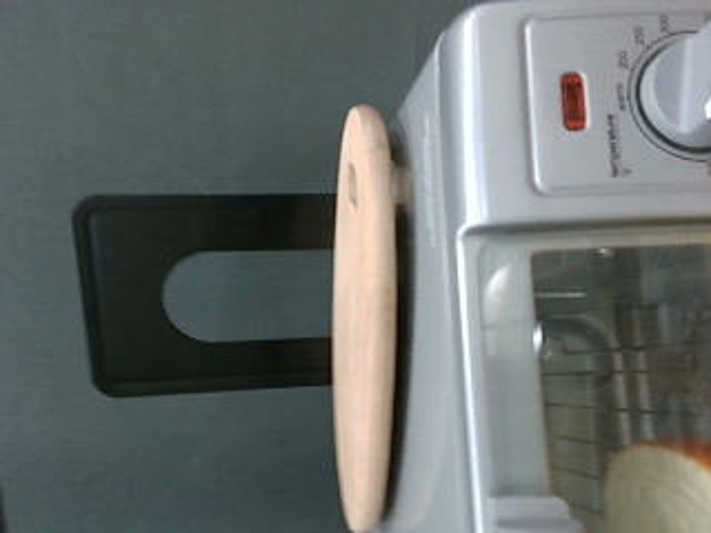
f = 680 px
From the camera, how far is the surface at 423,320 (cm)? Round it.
About 26 centimetres from the camera.
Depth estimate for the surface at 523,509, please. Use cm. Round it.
Close to 20 centimetres.
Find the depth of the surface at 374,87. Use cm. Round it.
Maybe 49 centimetres.
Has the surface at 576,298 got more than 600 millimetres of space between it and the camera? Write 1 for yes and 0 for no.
0
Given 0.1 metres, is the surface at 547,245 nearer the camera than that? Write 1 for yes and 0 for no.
0
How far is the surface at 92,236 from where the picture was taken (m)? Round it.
That's 0.36 metres.
